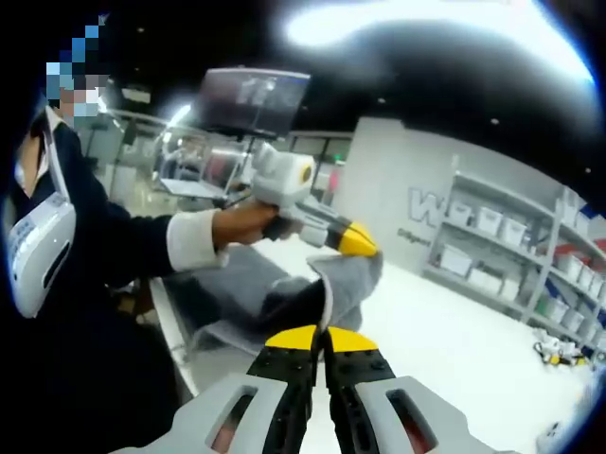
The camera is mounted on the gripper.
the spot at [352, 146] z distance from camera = 3.00 m
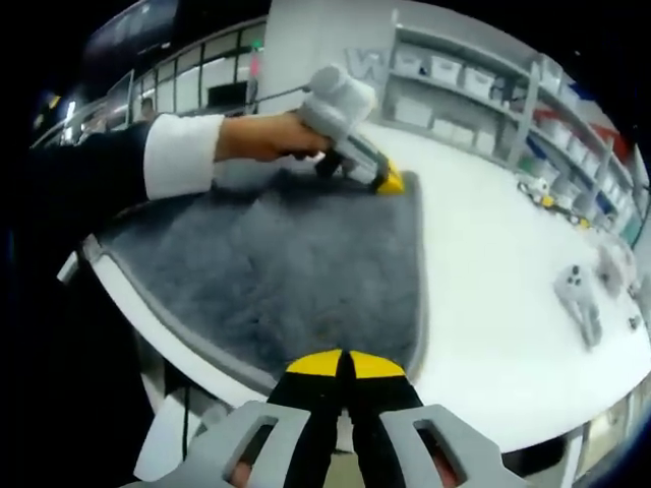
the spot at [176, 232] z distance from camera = 0.18 m
